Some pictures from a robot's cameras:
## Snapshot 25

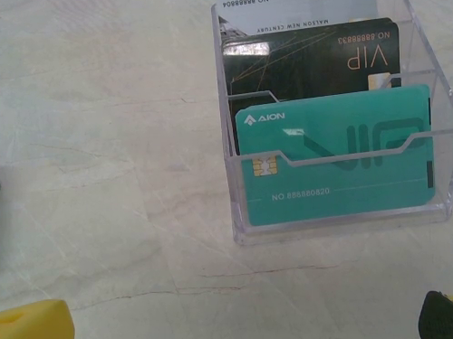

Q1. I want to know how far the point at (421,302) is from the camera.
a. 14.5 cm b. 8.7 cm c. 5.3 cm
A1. a

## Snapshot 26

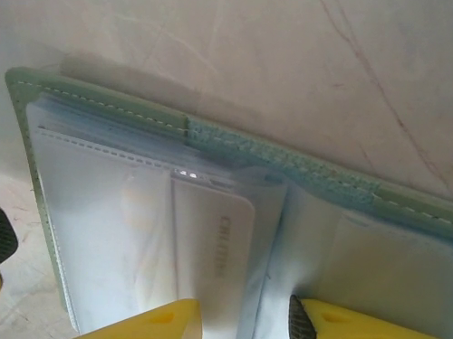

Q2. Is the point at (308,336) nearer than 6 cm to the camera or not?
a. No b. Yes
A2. a

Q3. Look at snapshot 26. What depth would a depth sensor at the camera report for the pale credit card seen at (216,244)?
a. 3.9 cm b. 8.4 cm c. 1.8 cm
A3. b

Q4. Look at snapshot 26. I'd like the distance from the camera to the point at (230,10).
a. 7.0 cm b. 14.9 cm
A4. a

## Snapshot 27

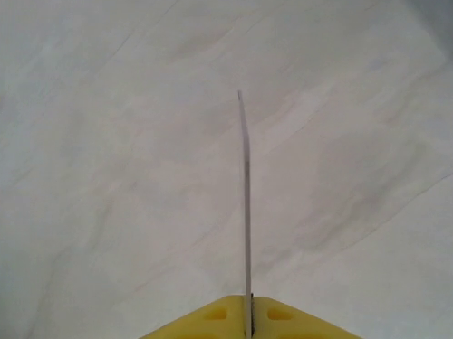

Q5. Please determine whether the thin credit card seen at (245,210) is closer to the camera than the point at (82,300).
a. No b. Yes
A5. b

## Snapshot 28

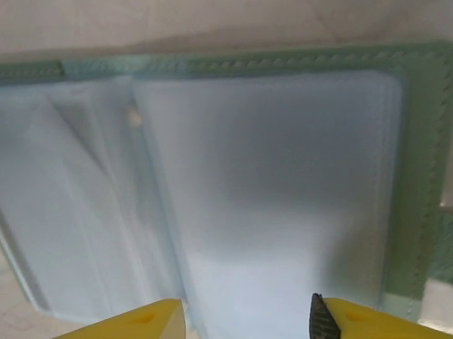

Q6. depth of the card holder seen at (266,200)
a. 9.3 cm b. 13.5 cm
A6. a

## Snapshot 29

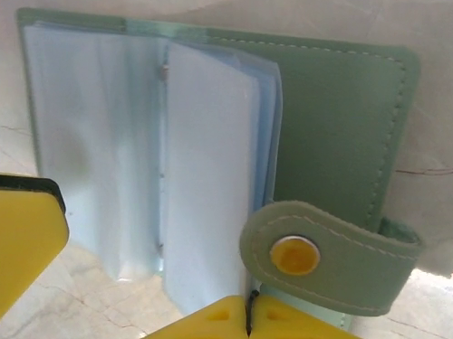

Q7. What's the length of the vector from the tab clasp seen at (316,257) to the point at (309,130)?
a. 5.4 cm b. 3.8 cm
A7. b

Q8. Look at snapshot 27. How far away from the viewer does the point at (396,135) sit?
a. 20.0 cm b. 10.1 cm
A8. a

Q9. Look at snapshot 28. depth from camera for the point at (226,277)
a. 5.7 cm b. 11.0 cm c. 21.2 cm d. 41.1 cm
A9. b

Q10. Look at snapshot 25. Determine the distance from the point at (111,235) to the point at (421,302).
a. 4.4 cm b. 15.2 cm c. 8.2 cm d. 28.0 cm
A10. b

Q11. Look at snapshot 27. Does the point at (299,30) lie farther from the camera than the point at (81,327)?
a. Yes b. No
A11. b

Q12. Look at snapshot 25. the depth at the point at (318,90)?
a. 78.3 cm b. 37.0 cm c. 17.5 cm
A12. c

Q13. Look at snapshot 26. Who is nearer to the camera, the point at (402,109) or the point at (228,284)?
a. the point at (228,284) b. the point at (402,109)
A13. b

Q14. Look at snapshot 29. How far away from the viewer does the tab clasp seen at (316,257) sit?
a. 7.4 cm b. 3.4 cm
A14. a

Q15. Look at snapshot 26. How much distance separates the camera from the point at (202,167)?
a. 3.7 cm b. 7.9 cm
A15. b

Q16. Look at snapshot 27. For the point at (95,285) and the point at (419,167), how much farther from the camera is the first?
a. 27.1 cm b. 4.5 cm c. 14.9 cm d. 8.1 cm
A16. d

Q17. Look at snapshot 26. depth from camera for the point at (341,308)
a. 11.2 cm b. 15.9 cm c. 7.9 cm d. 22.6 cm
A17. c

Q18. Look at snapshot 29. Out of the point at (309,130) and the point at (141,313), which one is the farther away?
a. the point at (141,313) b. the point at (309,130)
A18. a

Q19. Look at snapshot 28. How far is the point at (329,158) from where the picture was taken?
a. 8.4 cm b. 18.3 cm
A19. a

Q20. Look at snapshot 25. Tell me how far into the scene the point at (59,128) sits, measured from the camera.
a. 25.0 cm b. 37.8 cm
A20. a

